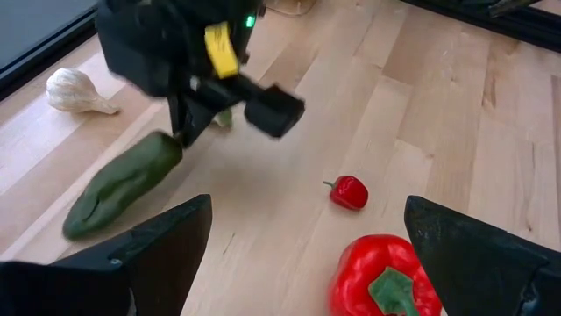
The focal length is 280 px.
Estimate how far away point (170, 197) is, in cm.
28.1
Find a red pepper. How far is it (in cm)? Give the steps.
Pixel: (349, 192)
Edges: (331, 198), (365, 188)
Size in pixels = sqrt((365 - 331)**2 + (198 - 188)**2) = 35 px
Physical size ~ 3.5 cm
Depth = focal length * physical size / size in pixels = 280 * 3.5 / 35 = 28.0 cm
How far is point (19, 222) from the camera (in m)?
0.258
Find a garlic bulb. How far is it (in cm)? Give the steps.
Pixel: (73, 96)
Edges: (82, 111), (84, 73)
Size in pixels = sqrt((84 - 82)**2 + (111 - 73)**2) = 38 px
Physical size ~ 4.1 cm
Depth = focal length * physical size / size in pixels = 280 * 4.1 / 38 = 30.2 cm
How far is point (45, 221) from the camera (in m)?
0.260
